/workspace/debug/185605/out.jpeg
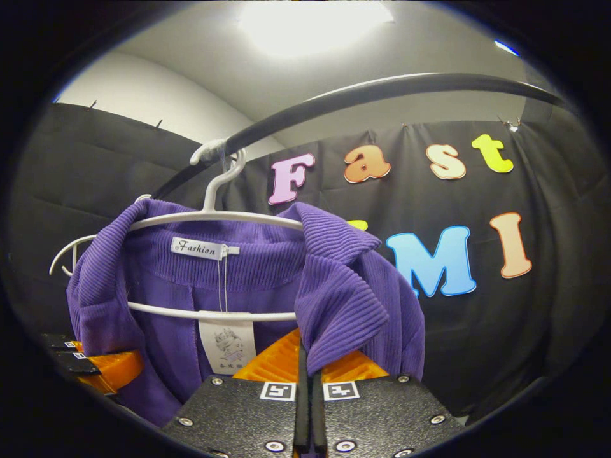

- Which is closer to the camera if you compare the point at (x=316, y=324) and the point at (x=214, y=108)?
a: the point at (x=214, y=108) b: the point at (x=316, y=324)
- b: the point at (x=316, y=324)
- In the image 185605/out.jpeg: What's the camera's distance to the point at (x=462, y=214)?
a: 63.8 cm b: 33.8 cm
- a: 63.8 cm
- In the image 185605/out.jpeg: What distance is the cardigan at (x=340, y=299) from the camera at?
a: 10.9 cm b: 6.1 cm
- a: 10.9 cm
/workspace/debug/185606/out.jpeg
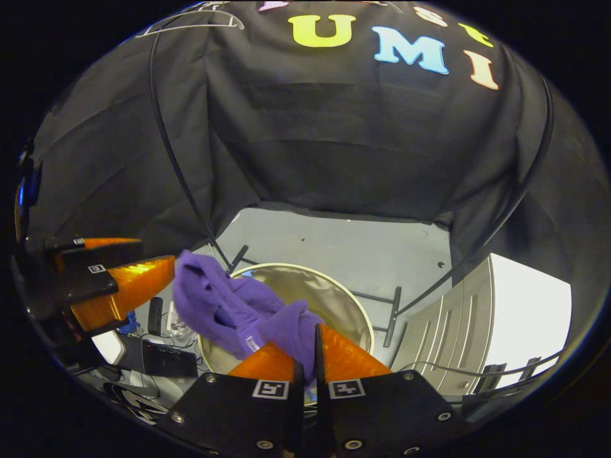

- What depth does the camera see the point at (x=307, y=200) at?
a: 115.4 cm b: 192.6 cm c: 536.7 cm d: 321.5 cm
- a: 115.4 cm
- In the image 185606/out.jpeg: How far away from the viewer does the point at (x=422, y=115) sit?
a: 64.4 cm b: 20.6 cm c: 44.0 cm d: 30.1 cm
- a: 64.4 cm
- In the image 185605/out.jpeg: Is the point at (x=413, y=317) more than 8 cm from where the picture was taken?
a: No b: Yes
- b: Yes
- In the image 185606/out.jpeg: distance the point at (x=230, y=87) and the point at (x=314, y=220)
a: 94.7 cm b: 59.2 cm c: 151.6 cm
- a: 94.7 cm
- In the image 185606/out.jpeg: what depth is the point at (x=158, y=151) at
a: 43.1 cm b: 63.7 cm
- b: 63.7 cm
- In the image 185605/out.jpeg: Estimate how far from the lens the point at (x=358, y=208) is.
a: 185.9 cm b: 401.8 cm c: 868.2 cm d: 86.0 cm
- d: 86.0 cm
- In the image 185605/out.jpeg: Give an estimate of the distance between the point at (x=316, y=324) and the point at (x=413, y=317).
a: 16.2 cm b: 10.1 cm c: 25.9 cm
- b: 10.1 cm
